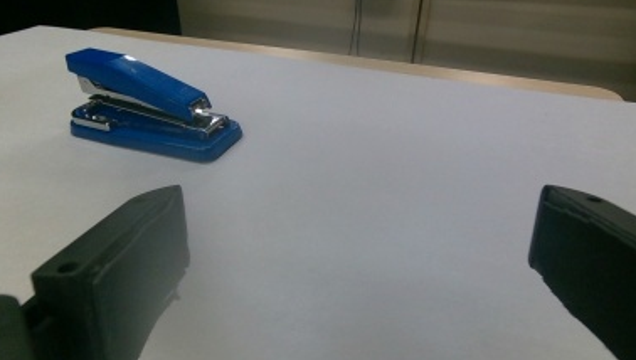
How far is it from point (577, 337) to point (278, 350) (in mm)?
123

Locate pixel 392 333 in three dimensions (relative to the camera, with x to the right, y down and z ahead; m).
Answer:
(0.031, 0.064, 0.151)

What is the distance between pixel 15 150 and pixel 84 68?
79 mm

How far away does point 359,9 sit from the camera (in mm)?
1394

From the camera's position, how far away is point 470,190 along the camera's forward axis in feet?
0.744

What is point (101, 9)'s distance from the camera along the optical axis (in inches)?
39.08

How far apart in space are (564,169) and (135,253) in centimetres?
26.9

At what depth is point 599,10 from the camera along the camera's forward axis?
1.178 m

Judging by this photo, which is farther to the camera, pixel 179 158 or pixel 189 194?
pixel 179 158

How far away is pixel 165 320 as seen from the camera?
15.8 centimetres

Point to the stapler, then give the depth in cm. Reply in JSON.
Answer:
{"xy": [148, 105], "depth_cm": 26.4}

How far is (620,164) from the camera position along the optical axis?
9.81 inches

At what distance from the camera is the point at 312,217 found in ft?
0.685

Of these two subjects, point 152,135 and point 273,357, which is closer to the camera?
point 273,357

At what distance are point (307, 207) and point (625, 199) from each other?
7.62 inches

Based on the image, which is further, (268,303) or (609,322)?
(268,303)

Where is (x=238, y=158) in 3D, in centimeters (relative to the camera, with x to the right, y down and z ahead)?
(-5.6, -1.5, 25.9)

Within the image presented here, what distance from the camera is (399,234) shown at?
0.647 ft
